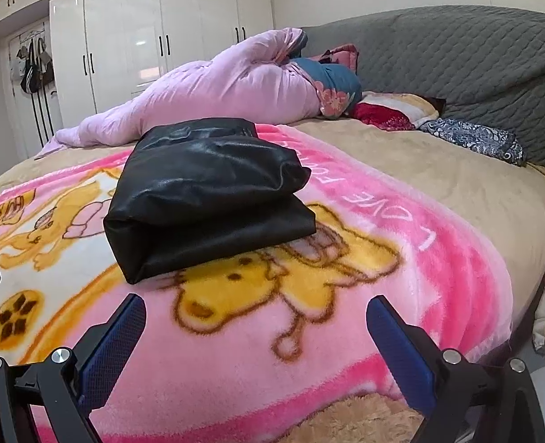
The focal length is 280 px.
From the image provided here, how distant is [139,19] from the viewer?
1.896 meters

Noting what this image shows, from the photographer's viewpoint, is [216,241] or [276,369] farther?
[216,241]

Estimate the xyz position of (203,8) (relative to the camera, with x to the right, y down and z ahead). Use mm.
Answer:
(-659, -2167, 2094)

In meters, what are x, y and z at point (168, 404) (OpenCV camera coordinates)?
(-0.065, 0.118, 0.137)

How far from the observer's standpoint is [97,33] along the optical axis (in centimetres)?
177.4

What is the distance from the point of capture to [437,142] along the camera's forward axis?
0.713 meters

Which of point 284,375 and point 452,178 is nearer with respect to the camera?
point 284,375

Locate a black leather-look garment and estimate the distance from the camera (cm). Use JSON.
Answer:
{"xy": [205, 196], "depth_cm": 23.6}

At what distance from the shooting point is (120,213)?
0.215 metres

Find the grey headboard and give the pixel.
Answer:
(481, 58)

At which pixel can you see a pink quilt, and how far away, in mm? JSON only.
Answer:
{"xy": [214, 89], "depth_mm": 826}

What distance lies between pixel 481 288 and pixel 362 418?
174mm

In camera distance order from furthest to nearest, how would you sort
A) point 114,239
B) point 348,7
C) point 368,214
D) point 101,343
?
point 348,7, point 368,214, point 114,239, point 101,343

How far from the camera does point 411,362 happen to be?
0.230 ft

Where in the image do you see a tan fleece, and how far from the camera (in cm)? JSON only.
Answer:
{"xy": [348, 442], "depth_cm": 12.8}

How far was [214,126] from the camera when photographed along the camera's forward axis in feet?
1.288

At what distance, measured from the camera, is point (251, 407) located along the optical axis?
0.471 feet

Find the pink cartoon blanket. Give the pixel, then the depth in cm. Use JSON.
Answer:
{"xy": [348, 286], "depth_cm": 21.5}

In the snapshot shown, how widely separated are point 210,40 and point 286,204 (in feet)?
9.143

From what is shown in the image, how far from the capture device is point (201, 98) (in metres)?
0.830

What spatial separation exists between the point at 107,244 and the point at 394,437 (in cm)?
37.0

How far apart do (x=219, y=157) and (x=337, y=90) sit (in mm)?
932
